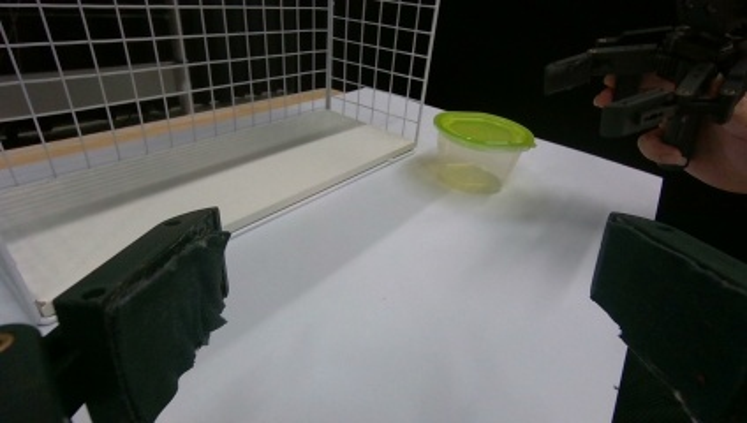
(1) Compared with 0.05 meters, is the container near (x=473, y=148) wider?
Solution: Yes
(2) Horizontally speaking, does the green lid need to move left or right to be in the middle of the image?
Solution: Left
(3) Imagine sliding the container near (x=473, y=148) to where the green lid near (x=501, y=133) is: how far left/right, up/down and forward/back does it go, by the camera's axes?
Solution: Right: 0.044 meters; up: 0.025 meters; forward: 0.046 meters
